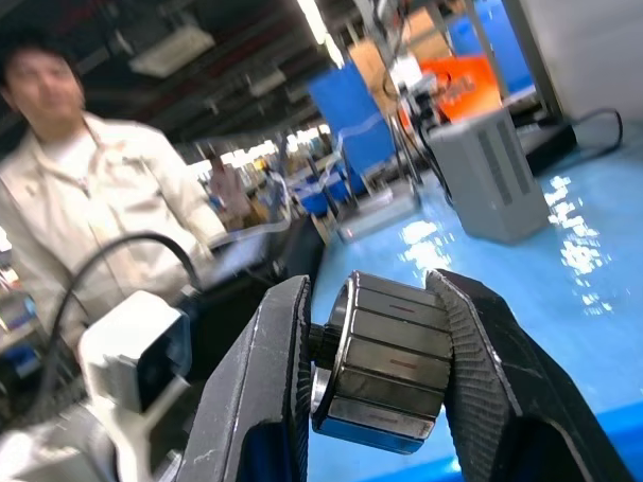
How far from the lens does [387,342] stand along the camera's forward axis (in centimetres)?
8.2

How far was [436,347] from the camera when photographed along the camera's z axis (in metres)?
0.083

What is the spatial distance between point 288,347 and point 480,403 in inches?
1.29

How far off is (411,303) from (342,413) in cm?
2.7

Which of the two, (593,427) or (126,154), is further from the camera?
(126,154)

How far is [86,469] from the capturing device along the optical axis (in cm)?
21.4

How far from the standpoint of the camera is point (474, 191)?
1.833 ft

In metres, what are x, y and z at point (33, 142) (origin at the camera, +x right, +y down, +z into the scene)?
(-0.666, -0.228, 0.962)

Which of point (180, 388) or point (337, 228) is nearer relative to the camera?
point (180, 388)

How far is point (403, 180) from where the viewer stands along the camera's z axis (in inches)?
45.49

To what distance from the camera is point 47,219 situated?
940mm

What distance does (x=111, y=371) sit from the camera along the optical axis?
0.177m

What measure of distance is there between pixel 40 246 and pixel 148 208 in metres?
0.252

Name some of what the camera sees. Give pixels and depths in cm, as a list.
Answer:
- metal rollers [383, 361]: 8.1 cm
- light jacket [83, 190]: 95.7 cm

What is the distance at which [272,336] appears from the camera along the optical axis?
0.073m

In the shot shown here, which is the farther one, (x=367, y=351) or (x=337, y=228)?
(x=337, y=228)

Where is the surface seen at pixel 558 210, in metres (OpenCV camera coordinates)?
(0.329, -0.042, 0.574)

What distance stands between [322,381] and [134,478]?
6.01 inches
